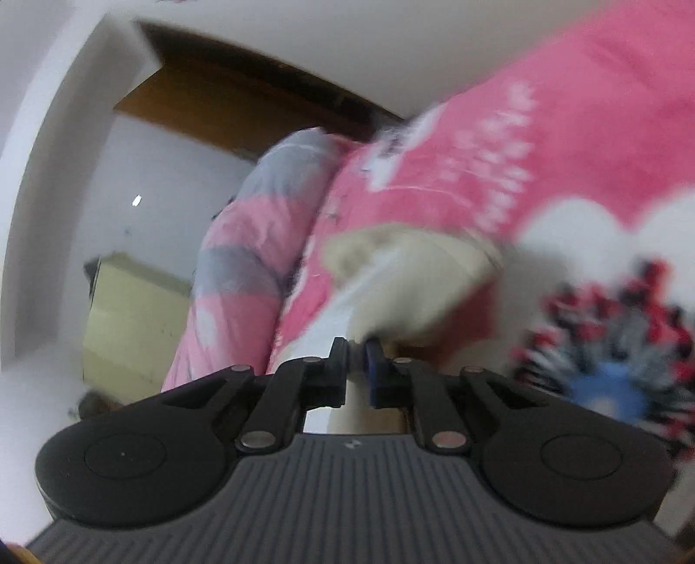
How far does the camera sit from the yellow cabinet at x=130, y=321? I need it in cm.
199.0
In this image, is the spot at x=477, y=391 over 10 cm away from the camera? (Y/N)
N.
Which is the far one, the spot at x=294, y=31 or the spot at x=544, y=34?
spot at x=294, y=31
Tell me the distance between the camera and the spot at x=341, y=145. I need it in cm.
89.4
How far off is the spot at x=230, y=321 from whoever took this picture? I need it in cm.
75.0
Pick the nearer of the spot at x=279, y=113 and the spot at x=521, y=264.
spot at x=521, y=264
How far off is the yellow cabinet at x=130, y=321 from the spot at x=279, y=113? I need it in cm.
189.1
